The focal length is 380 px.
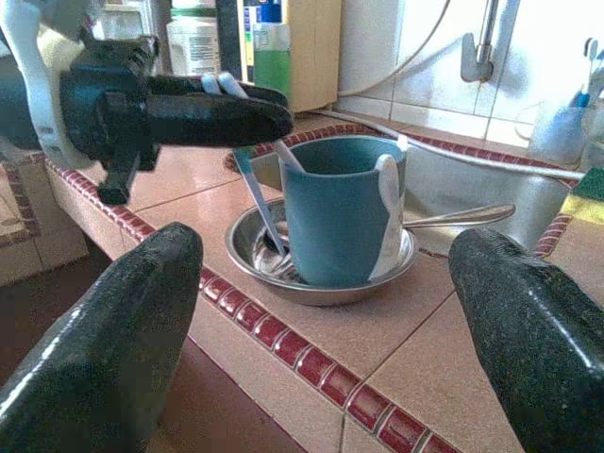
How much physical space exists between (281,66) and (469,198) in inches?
14.32

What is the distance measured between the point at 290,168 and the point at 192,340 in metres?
0.185

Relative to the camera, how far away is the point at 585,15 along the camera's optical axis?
0.504m

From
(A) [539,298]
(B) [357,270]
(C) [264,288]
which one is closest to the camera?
(A) [539,298]

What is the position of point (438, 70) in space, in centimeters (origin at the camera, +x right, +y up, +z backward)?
(24.1, 26.4, -66.0)

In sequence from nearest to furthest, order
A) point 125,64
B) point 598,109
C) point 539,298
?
point 539,298 < point 125,64 < point 598,109

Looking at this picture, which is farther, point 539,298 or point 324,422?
point 324,422

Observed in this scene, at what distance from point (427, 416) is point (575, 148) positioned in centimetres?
49.1

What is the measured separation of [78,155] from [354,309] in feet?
0.599

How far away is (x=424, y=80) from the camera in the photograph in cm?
68.4

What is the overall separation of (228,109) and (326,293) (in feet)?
0.407

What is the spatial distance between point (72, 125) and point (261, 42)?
1.544 ft

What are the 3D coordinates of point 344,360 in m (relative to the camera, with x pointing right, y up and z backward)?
(0.025, -0.079, -0.215)

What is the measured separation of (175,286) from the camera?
3.07 inches

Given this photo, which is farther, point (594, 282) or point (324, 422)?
point (594, 282)

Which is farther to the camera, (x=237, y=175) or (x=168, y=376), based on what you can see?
(x=237, y=175)

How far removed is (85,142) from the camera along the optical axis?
0.178 meters

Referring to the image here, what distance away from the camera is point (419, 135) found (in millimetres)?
662

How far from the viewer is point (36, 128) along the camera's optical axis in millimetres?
168

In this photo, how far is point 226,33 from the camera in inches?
29.62

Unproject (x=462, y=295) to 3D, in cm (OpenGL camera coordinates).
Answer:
(3.9, -1.8, -9.1)

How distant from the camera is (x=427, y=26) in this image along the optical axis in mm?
646

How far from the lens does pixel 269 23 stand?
578 mm
